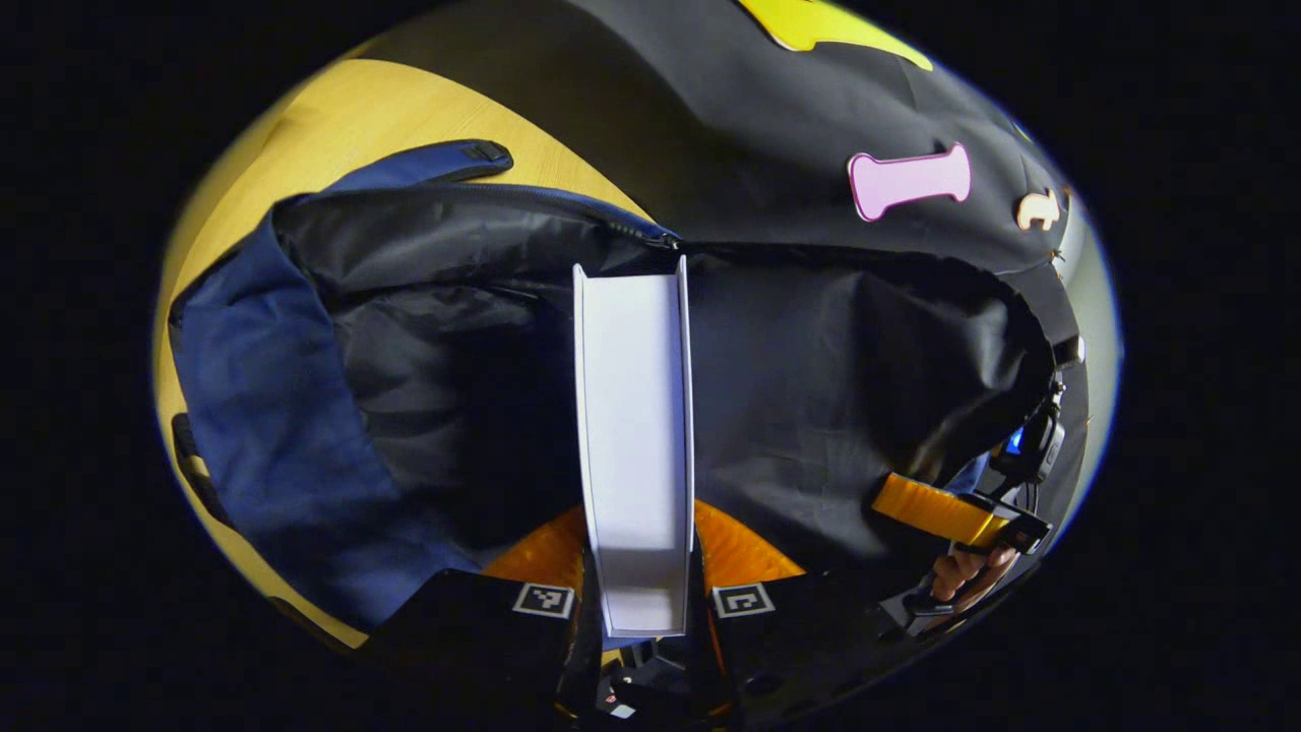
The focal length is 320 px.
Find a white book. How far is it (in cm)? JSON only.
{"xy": [630, 308], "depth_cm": 10.6}
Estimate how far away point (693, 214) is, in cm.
50.4
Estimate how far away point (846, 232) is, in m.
0.481
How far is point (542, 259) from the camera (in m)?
0.158
